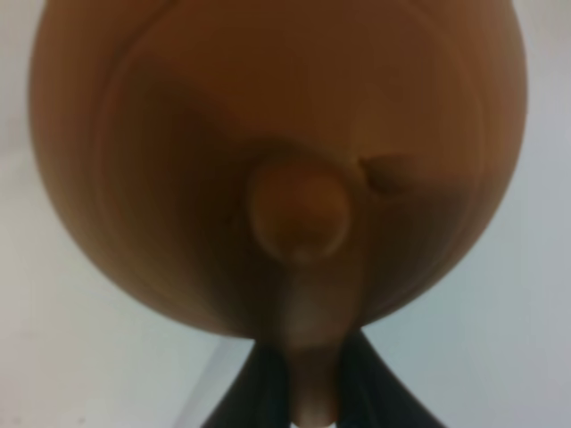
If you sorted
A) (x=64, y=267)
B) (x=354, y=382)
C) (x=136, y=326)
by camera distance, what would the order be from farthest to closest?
(x=136, y=326), (x=64, y=267), (x=354, y=382)

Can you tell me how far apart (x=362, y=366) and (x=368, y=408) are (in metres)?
0.01

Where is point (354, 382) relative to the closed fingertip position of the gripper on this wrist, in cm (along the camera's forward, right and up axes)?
(-2.9, 0.7, 0.3)

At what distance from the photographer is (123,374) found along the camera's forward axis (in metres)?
0.35

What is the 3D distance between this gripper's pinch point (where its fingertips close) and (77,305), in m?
0.15

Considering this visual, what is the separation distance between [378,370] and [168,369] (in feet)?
1.17

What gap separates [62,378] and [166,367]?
0.15 metres

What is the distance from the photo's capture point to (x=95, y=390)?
0.32 m

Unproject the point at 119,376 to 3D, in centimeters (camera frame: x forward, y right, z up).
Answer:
(34.5, -10.4, -10.1)

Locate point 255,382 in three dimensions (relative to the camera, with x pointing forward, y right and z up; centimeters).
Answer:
(9.2, -0.5, -2.8)

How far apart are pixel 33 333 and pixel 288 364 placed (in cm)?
15.3

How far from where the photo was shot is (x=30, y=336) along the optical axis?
218 millimetres

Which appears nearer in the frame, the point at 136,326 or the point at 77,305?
the point at 77,305

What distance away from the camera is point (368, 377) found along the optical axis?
91 millimetres

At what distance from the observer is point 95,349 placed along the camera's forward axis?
28.2 cm

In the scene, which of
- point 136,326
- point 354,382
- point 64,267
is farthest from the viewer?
point 136,326

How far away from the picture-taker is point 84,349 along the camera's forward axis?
0.27 metres

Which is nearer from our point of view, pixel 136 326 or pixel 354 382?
pixel 354 382

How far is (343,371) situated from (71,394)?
0.807ft

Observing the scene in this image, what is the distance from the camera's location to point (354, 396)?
0.09 metres

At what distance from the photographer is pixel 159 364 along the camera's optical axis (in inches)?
15.62

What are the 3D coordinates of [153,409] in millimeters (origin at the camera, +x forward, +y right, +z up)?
(469, -112, -166)

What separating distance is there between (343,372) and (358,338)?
1.1 centimetres

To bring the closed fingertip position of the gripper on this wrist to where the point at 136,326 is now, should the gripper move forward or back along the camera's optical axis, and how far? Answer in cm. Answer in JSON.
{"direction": "forward", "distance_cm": 18.9}

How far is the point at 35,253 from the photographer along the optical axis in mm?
182
